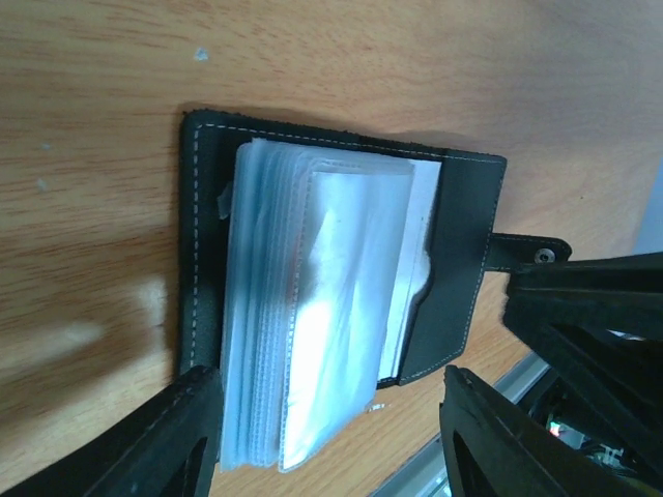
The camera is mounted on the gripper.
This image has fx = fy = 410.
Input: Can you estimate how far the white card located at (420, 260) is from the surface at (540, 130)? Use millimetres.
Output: Straight line: 134 millimetres.
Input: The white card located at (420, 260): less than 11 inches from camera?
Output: yes
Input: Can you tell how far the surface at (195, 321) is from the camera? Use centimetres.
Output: Around 10.5 centimetres.
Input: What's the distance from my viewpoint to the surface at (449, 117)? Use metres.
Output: The depth is 0.168 metres.
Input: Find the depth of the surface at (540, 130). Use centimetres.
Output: I'd estimate 23.6 centimetres.
